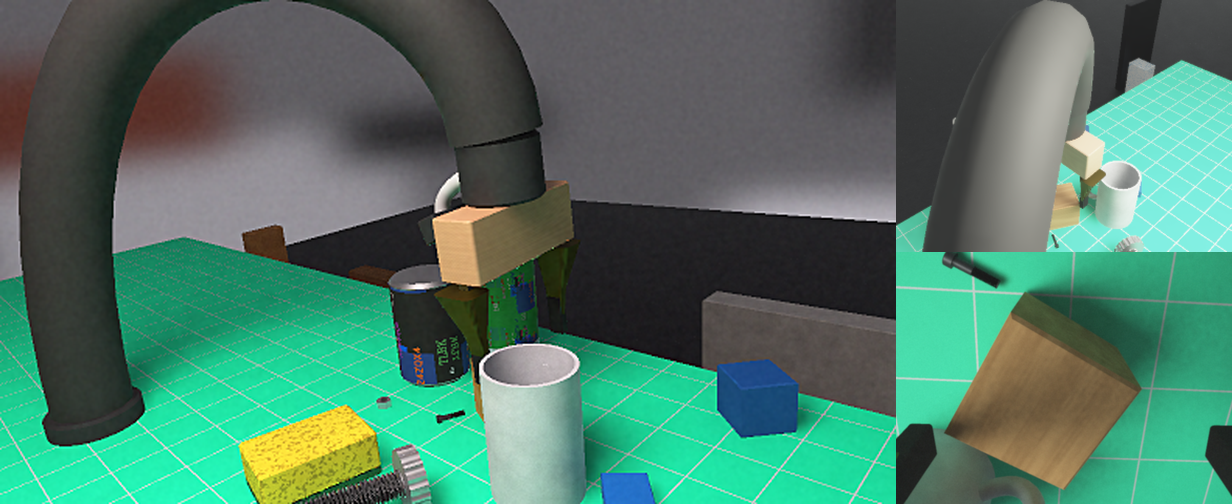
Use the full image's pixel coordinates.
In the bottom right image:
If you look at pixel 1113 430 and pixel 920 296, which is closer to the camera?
pixel 920 296

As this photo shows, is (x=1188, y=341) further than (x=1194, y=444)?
No

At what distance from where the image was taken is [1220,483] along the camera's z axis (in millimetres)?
203

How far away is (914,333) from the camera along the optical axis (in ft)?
0.530

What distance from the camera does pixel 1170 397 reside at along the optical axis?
17.9cm

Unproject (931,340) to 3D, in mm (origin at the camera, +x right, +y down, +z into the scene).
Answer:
(-68, -19, 163)

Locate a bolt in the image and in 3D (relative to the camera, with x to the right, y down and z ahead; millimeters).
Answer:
(968,268), at (-43, -50, 144)

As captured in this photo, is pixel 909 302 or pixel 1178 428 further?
pixel 1178 428

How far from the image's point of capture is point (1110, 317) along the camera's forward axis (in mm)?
160

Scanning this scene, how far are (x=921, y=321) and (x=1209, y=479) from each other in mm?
192

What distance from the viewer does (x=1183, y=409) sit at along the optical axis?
7.15 inches

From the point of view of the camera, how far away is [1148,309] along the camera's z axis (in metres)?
0.160

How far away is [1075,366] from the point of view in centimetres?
11.2

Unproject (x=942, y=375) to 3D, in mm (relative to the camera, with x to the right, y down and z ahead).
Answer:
(-65, -1, 171)

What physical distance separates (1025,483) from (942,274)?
109 millimetres

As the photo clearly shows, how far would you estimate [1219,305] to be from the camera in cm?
16.0

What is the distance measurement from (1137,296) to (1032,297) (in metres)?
0.052

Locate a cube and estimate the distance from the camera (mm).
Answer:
(1044, 394), 116 mm

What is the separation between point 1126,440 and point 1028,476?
6.4 centimetres
